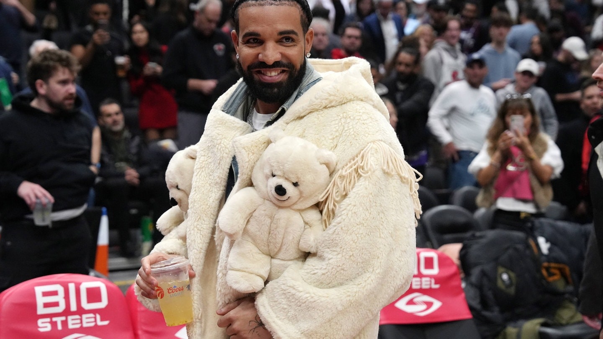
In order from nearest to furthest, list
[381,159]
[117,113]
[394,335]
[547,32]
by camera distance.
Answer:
[381,159]
[394,335]
[117,113]
[547,32]

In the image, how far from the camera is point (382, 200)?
1.87 metres

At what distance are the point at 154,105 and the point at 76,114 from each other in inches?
115

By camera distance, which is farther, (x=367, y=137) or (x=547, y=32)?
(x=547, y=32)

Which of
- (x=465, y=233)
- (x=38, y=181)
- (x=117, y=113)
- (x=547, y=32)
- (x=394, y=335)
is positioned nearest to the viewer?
(x=394, y=335)

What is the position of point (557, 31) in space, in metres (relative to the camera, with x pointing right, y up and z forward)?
(3.55, 1.92, 10.09)

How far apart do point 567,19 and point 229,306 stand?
10.6 metres

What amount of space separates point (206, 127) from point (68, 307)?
149 cm

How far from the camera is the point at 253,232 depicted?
190 cm

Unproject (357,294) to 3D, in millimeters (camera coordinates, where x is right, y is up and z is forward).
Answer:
(141, -317, 1833)

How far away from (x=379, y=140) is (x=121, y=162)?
520 cm

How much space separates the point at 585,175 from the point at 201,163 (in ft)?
6.95

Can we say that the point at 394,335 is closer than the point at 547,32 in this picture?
Yes

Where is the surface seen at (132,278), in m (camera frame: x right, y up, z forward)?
(-1.40, -0.91, 6.01)

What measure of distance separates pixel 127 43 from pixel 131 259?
8.97 ft

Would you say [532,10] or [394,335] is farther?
[532,10]

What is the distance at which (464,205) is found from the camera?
245 inches

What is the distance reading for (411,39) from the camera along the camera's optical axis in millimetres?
7859

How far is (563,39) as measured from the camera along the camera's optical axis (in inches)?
404

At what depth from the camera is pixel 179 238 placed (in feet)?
7.59

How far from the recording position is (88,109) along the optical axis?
20.6 feet

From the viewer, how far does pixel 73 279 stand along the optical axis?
3.30 m

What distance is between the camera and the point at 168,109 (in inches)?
301
